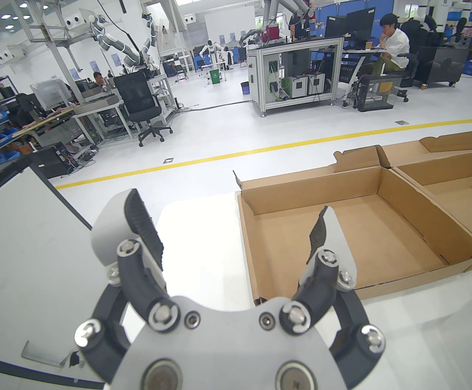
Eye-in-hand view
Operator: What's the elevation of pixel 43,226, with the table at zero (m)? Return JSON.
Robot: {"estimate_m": 0.075}
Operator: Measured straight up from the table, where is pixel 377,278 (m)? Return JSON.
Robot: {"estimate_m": 0.022}
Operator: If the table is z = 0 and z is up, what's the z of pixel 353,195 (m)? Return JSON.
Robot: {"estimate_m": 0.025}
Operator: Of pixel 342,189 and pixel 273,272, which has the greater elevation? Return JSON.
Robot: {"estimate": "pixel 342,189"}
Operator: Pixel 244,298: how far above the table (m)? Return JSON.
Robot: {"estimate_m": 0.000}
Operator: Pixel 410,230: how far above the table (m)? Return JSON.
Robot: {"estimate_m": 0.024}
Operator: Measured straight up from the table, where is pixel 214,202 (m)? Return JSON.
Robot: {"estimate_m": 0.000}
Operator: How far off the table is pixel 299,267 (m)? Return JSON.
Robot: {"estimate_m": 0.017}
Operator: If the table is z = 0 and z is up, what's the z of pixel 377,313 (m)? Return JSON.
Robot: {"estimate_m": 0.021}
